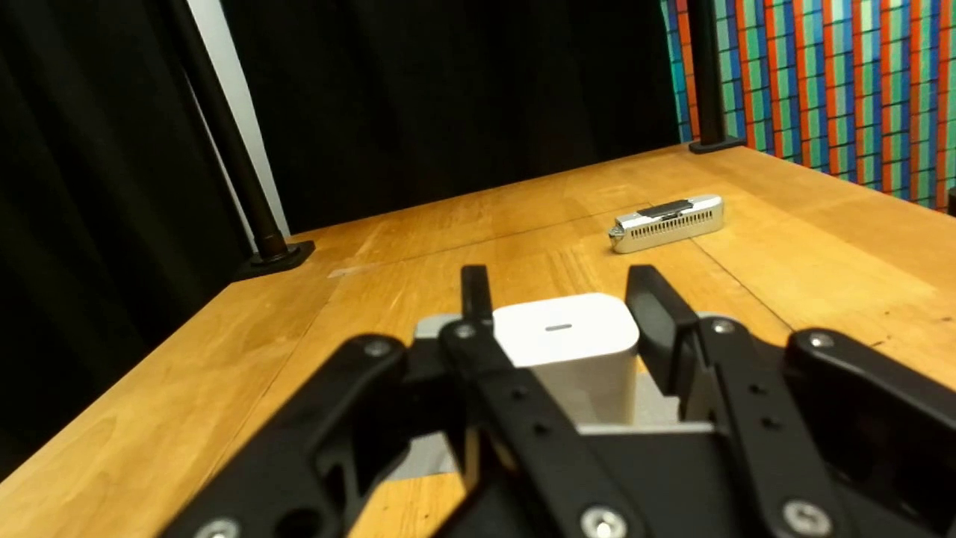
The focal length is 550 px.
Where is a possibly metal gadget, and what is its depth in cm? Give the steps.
Location: (682, 219)
Opposite edges: (609, 237), (723, 208)
Apparent size = sqrt((723 - 609)**2 + (237 - 208)**2) = 118 px
True size ~ 9.0 cm
Depth = focal length * true size / apparent size = 550 * 9.0 / 118 = 41.9 cm
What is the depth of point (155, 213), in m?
0.580
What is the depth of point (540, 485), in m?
0.072
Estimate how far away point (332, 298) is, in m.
0.505
